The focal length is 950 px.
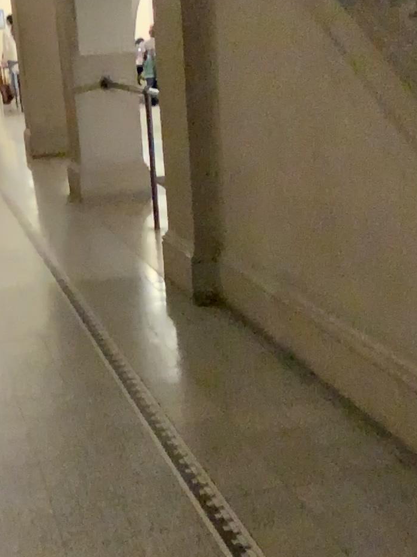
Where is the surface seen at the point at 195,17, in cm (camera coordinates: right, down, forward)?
(-6, -129, 489)

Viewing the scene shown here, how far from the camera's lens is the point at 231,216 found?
467cm

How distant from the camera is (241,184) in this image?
4494 millimetres

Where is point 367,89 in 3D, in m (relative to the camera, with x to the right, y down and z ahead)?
(0.50, -0.59, 3.08)

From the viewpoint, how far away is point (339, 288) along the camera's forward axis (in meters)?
3.49

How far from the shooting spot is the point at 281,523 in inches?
106

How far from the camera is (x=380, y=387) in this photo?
3228 millimetres

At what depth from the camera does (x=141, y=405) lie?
11.9 ft

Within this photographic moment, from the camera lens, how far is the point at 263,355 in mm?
4122

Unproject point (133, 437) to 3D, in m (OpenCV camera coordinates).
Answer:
(-0.27, 0.56, 3.34)

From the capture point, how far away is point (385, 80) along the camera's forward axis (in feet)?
9.71

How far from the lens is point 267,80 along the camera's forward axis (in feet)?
13.0
